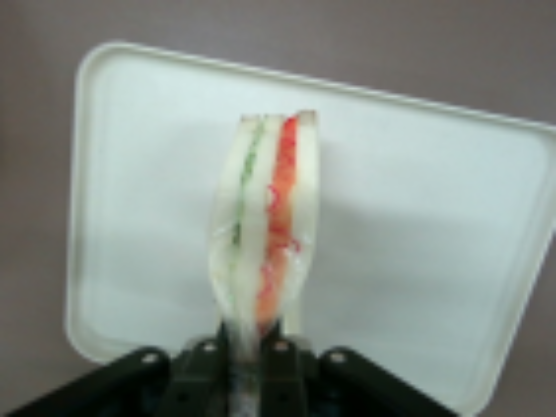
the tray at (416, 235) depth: 28.0 cm.
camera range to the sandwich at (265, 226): 15.2 cm.
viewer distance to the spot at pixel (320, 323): 29.9 cm.
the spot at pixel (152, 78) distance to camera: 25.6 cm.
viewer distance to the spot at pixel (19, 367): 31.4 cm.
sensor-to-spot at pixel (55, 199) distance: 27.9 cm.
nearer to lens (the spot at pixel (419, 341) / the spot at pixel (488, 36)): The spot at pixel (488, 36).
